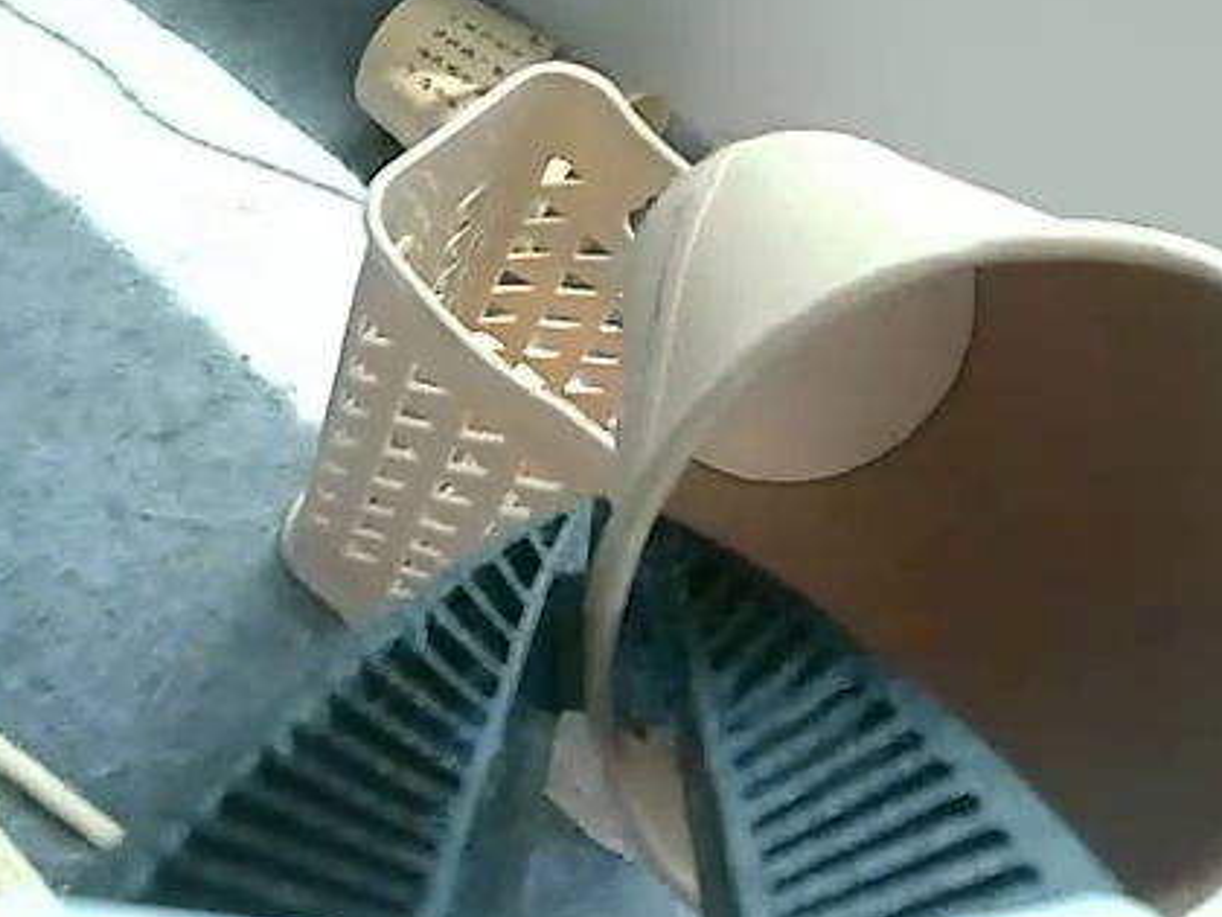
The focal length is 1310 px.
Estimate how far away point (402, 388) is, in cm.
28.4
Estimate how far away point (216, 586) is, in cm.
36.5
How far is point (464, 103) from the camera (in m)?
0.429
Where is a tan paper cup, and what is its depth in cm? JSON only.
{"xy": [1156, 470], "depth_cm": 14.7}
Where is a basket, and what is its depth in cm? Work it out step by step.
Position in the image: (440, 48)
Edges: (360, 101), (501, 14)
Span in the image = √((501 − 360)² + (101 − 14)²) = 166 px
True span ≈ 5.7 cm
Distance = focal length × true span / span in the image = 1310 × 5.7 / 166 = 45.0 cm
